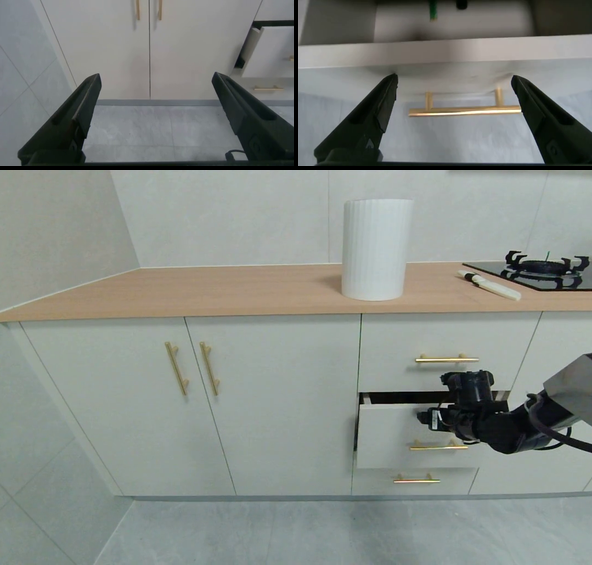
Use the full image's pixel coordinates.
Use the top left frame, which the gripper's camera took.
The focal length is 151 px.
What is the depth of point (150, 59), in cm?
73.2
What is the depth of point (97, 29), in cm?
63.8
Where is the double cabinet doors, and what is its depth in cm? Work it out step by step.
Pixel: (110, 51)
Endpoints: (62, 49), (239, 49)
Size in pixels = 239 - 62 = 177 px
Actual size ≈ 82.0 cm
Distance = focal length · actual size / size in pixels = 151 · 82.0 / 177 = 70.0 cm
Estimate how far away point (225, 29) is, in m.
0.626
